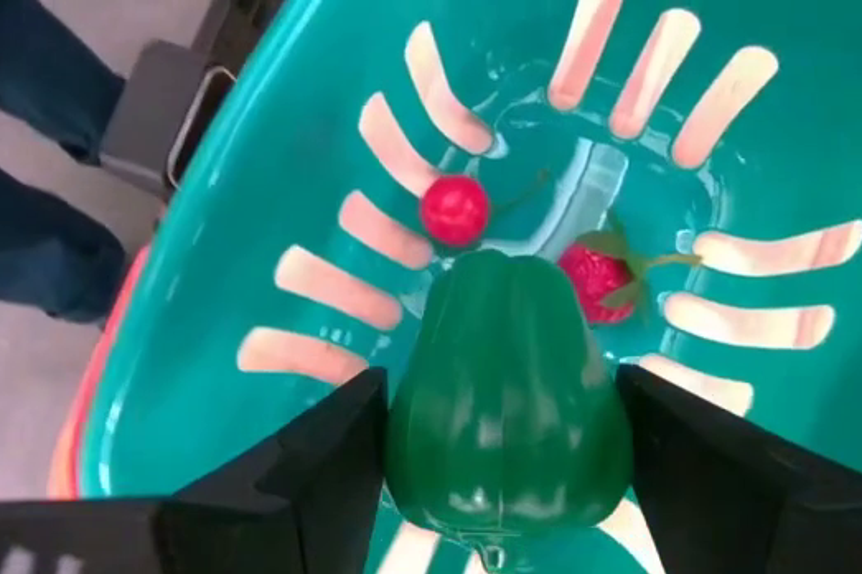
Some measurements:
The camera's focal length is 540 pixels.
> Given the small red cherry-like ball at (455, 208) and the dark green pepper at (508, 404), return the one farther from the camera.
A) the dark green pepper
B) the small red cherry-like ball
B)
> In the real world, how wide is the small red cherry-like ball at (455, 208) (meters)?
0.026 m.
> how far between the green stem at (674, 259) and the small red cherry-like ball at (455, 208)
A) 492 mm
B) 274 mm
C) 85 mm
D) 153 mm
C)
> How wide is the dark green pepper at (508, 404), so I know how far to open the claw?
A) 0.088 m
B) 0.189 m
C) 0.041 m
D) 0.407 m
C)
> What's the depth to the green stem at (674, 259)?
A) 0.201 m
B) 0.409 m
A)
